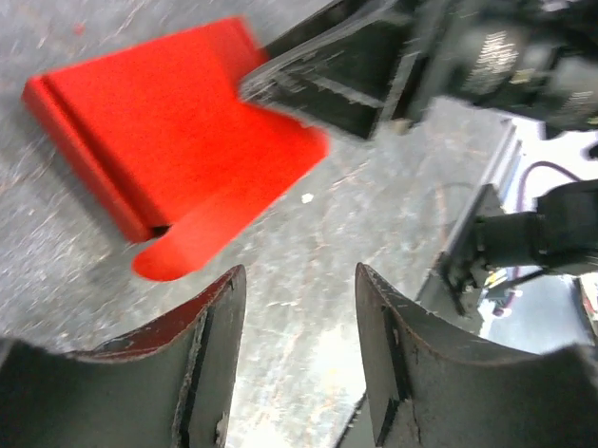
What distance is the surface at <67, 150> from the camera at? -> Roughly 0.161 m from the viewpoint.
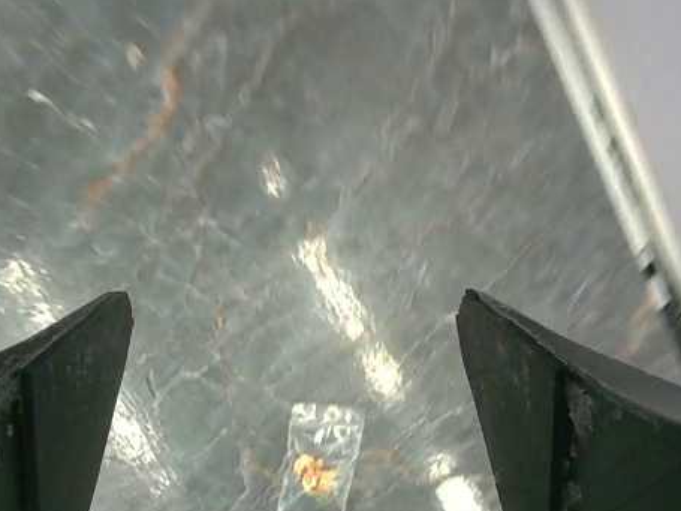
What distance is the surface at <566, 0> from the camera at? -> Roughly 0.297 m from the viewpoint.
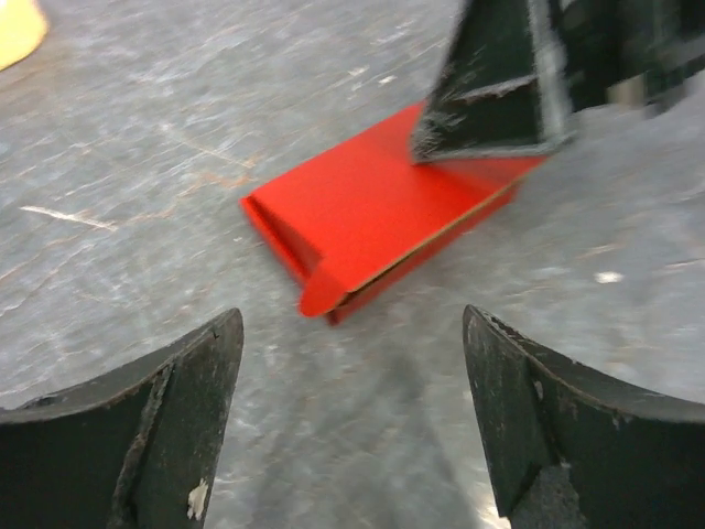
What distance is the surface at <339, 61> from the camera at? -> Roughly 0.334 m from the viewpoint.
